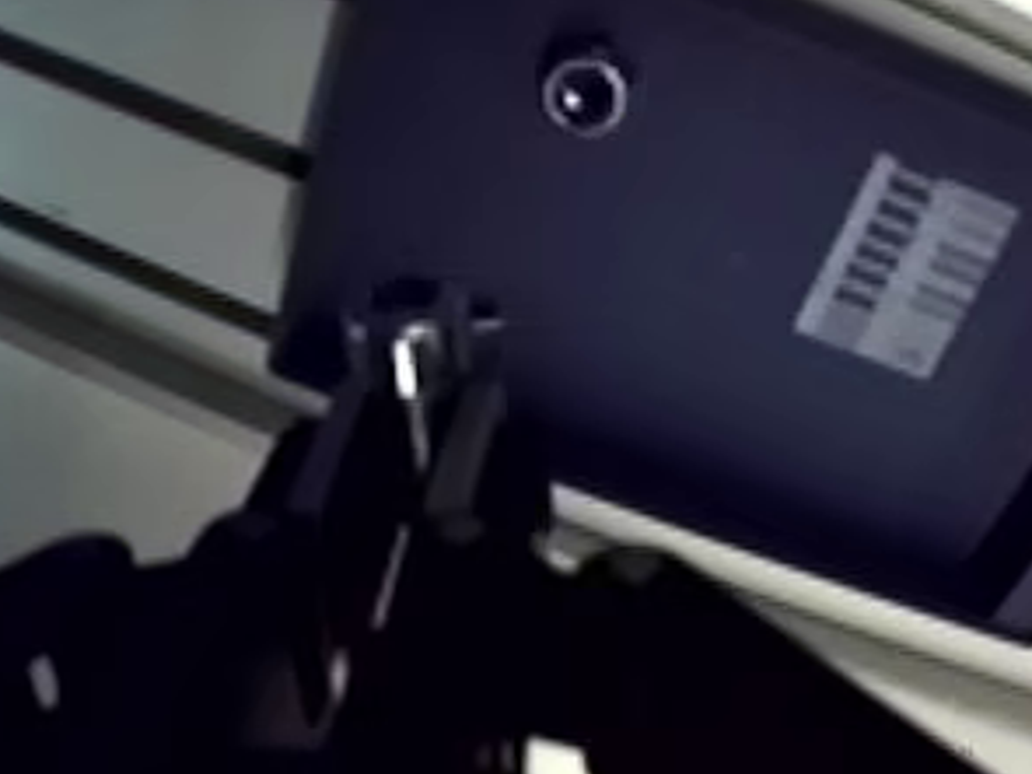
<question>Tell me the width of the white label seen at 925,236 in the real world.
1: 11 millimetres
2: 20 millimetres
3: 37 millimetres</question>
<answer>3: 37 millimetres</answer>
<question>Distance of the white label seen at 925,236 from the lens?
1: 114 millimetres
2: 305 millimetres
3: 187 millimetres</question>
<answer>2: 305 millimetres</answer>
